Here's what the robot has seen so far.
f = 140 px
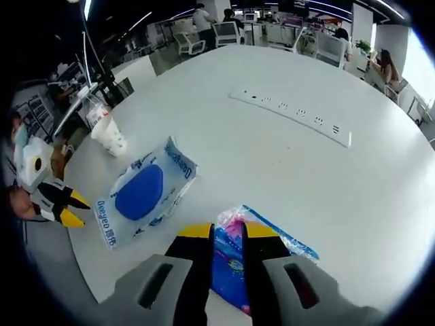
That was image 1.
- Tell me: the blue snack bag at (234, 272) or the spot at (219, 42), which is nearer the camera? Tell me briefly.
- The blue snack bag at (234, 272) is in front.
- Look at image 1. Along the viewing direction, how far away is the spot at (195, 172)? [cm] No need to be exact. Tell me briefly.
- Close to 19 centimetres.
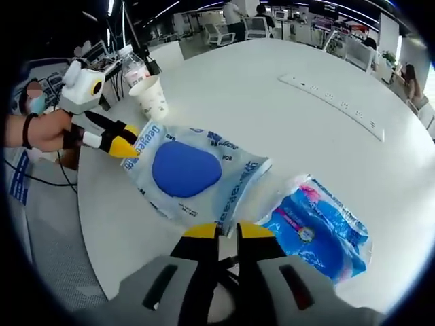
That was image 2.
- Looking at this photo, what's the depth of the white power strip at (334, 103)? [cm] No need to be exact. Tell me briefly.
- That's 23 centimetres.
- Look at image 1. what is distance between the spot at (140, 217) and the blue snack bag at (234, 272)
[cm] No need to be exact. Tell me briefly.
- Somewhere around 15 centimetres.
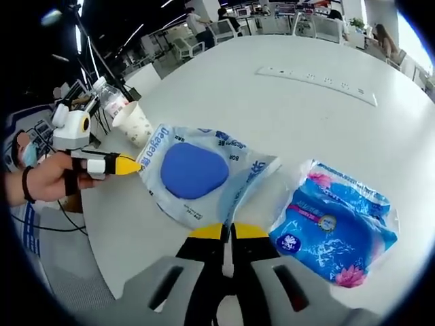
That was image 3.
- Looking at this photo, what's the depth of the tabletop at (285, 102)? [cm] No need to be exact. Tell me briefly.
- 22 centimetres.
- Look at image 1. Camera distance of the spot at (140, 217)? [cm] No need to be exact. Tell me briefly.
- 17 centimetres or so.
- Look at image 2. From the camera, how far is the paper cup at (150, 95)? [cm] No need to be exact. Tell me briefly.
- That's 22 centimetres.
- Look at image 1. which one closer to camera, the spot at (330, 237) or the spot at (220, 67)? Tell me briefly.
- The closer one is the spot at (330, 237).
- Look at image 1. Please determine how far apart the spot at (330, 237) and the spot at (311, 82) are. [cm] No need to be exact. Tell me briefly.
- 42 centimetres
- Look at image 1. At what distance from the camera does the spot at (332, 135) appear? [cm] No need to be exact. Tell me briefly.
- The camera is 22 centimetres from the spot at (332, 135).
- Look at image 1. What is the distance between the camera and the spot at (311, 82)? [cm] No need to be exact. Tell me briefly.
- Somewhere near 34 centimetres.
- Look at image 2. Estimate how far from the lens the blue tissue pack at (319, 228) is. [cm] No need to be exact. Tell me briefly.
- I'd estimate 10 centimetres.
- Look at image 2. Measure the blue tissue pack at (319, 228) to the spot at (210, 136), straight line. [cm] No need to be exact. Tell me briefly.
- My estimate is 18 centimetres.
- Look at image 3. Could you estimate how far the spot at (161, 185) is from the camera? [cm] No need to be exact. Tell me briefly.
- Approximately 19 centimetres.
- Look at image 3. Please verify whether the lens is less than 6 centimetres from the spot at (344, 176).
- No.
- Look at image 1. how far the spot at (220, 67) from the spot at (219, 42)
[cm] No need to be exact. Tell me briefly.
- About 257 centimetres, straight-line.
